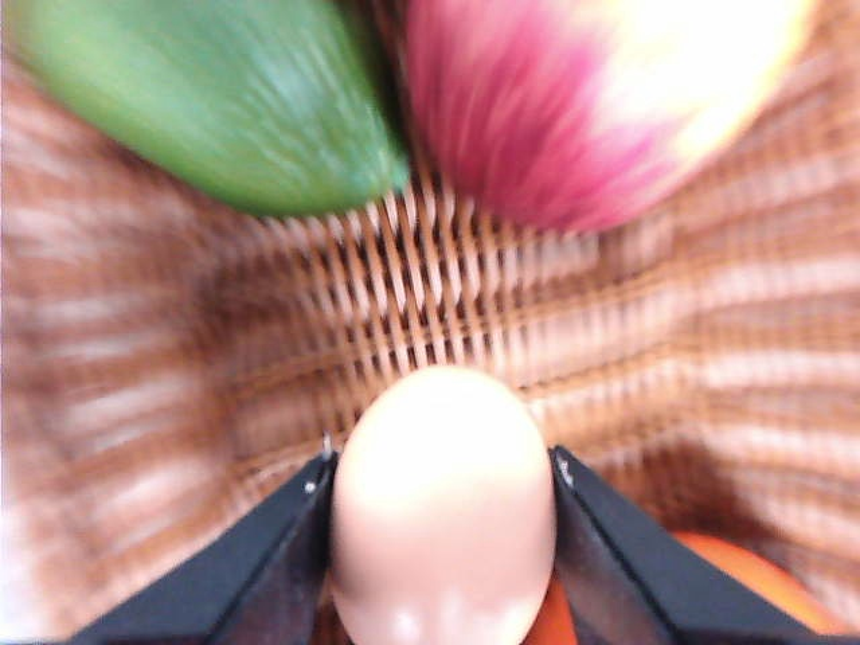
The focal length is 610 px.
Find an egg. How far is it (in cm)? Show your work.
Location: (444, 504)
Opposite edges: (333, 505), (554, 505)
Size in the image = 554 - 333 = 221 px
Actual size ≈ 4.0 cm
Distance from the camera = focal length * actual size / size in the image = 610 * 4.0 / 221 = 11.0 cm
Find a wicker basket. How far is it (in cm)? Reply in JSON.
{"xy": [190, 339], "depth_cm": 16.7}
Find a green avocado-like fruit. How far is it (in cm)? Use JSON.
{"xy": [258, 100], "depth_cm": 12.8}
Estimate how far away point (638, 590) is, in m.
0.078
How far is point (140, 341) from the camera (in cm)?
15.3
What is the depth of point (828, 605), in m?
0.155
